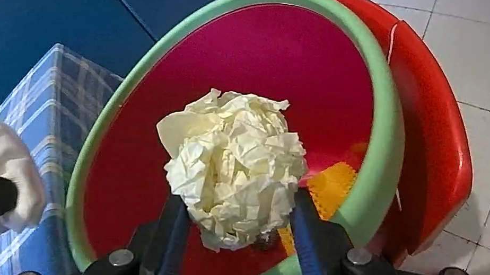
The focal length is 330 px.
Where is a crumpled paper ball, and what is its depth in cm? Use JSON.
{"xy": [234, 167], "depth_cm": 11.1}
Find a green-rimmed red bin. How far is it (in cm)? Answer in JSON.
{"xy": [380, 133], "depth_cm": 14.1}
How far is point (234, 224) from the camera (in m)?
0.103
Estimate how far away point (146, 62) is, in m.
0.295
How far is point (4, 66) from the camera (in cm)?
62.4
